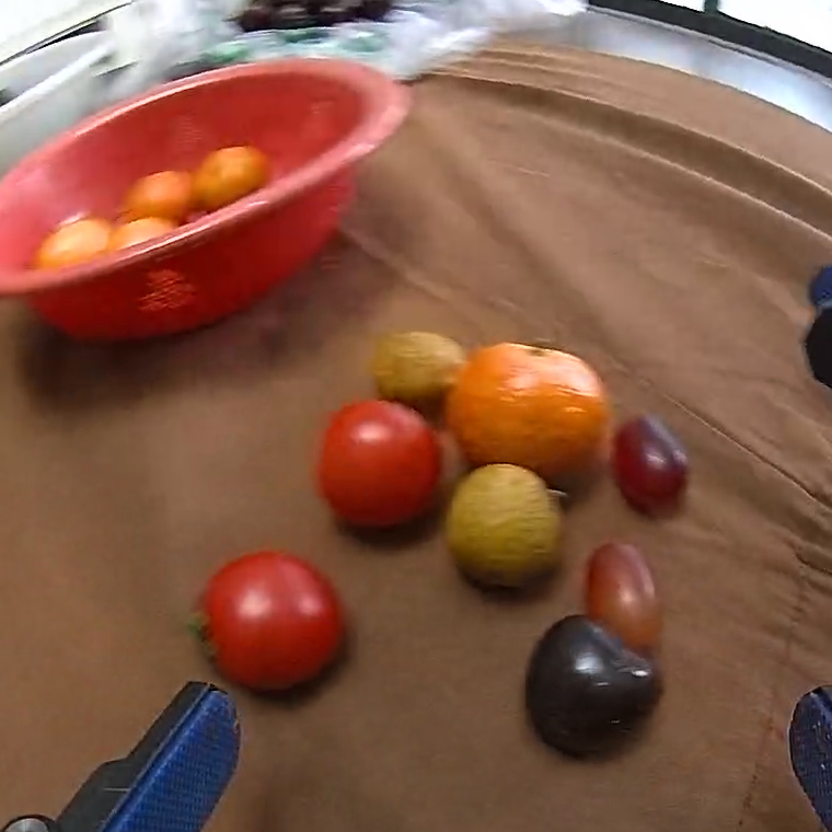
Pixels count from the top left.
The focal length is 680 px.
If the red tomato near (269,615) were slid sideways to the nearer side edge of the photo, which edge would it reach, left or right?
left

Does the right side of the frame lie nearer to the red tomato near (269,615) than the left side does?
no

